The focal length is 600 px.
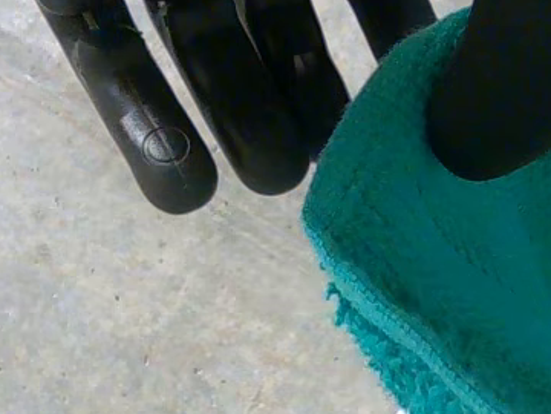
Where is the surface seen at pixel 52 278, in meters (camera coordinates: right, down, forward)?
(-0.220, 0.071, 0.623)

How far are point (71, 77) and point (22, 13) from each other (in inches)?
3.46

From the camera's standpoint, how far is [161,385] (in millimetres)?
619

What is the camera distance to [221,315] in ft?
2.103

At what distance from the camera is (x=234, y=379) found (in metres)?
0.631

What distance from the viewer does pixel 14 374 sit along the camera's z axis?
1.973ft

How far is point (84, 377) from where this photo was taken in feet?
2.001

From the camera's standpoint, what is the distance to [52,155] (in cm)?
64.6

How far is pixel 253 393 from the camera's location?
63.1 centimetres

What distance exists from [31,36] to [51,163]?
0.470 feet

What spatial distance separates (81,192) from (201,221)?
0.410 feet

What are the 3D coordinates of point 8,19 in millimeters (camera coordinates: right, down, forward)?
(-284, -201, 667)

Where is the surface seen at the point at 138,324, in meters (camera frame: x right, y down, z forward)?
(-0.137, 0.118, 0.627)

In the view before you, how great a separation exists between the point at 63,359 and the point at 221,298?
0.531ft

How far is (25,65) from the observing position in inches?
25.98

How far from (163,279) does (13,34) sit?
0.307 meters

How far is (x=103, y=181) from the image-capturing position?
0.649 meters

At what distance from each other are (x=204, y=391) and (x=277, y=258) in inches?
6.14
